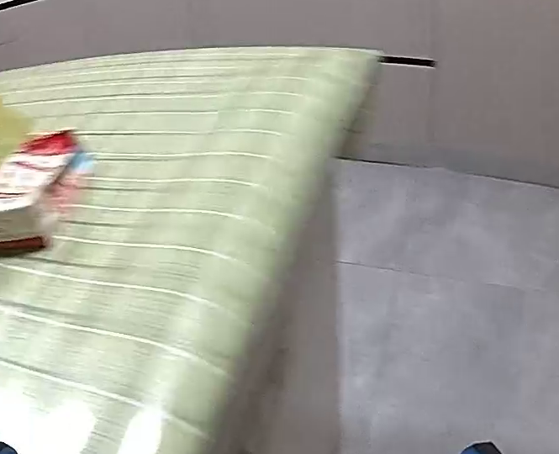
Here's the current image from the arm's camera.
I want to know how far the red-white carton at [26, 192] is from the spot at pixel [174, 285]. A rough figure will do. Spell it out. Thirteen centimetres
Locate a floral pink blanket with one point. No floral pink blanket visible
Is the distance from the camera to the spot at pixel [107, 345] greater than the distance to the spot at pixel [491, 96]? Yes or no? No
